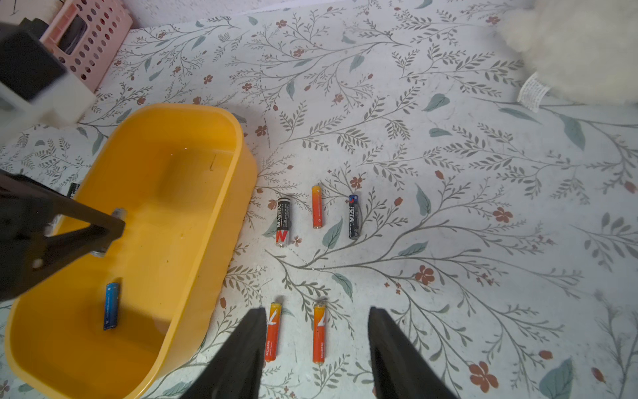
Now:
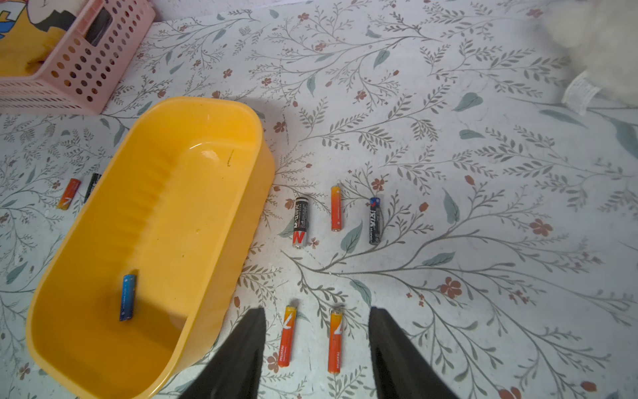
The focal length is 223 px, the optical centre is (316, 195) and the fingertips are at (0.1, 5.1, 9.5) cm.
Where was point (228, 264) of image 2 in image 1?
[212, 266]
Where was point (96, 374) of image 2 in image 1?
[80, 383]
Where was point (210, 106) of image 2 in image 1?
[191, 112]
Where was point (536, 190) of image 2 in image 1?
[497, 181]
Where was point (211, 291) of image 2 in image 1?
[195, 293]
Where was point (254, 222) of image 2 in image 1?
[238, 223]
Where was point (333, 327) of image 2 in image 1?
[316, 320]
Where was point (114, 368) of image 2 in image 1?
[98, 376]
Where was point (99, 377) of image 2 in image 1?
[84, 386]
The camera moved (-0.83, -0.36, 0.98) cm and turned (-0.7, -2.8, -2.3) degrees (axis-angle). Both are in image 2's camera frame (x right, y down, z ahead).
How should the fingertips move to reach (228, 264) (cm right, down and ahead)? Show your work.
Match in image 1: (212, 266)
Lens distortion: small
Without the rotation = (212, 266) rotated by (0.7, 2.8, 2.3) degrees = (223, 258)
Shift in y = 258 - 264 = -6 px, too small to triangulate
Depth by eye ~ 19.5 cm
Right of the camera ~ -7.7 cm
Down from the camera ~ 5.7 cm
Offset = (right, down, depth) - fingertips = (-7.7, 5.7, 19.5) - (0.1, 5.1, 9.5) = (-7.8, 0.6, 10.0) cm
Would the fingertips close on that exact spot? no
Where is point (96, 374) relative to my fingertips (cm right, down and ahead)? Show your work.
Match in image 1: (80, 383)
Lens distortion: small
Without the rotation = (80, 383) rotated by (0.7, 2.8, 2.3) degrees = (97, 361)
Shift in y = 361 - 374 = -13 px
Pixels from centre = 361 - 195 = 166 px
Depth = (focal length * move down - pixels from centre * move ahead) / shift = (223 * (-0.36) - 166 * 0.98) / (-13) = (-80.28 - 162.68) / (-13) = -242.96 / (-13) = 18.7 cm
Right of the camera ~ -18.5 cm
Down from the camera ~ 14.0 cm
Offset = (right, down, depth) - fingertips = (-18.5, 14.0, 18.7) - (0.1, 5.1, 9.5) = (-18.6, 8.9, 9.2) cm
Would the fingertips close on that exact spot? no
